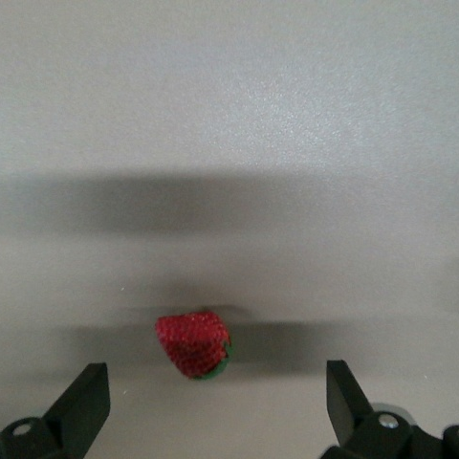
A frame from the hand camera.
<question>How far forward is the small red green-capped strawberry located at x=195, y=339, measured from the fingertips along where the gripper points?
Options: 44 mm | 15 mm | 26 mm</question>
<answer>15 mm</answer>
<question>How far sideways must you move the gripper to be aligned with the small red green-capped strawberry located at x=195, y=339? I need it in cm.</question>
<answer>1.2 cm to the left</answer>
